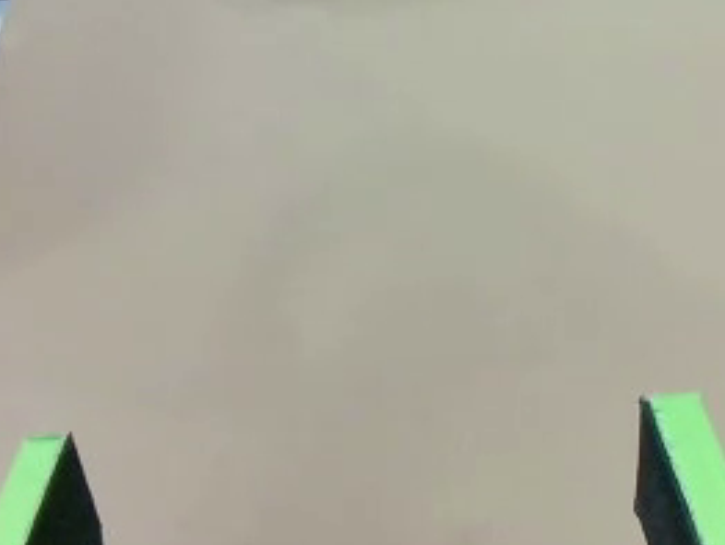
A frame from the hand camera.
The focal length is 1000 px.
Which of the two, the spot at column 211, row 48 or the spot at column 358, row 513, is further from the camera?
(A) the spot at column 358, row 513 (B) the spot at column 211, row 48
-> (B) the spot at column 211, row 48
Find the distance between the spot at column 192, row 81 and the camera.
(A) 39.2 centimeters (B) 56.8 centimeters
-> (B) 56.8 centimeters
What depth would a depth sensor at the camera report for the spot at column 441, row 62?
(A) 109.4 centimeters (B) 55.6 centimeters (C) 14.4 centimeters (D) 28.3 centimeters
-> (B) 55.6 centimeters
Distance of the spot at column 286, row 316 from the lens?
(A) 112.7 centimeters (B) 23.9 centimeters (C) 51.9 centimeters (D) 245.1 centimeters
-> (C) 51.9 centimeters
Would the spot at column 571, row 142 be more than 80 centimeters from the camera in this shot?
(A) No (B) Yes
-> (A) No
Quick sanity check: the spot at column 588, row 164 more than 25 centimeters out from the camera?
(A) Yes (B) No
-> (A) Yes
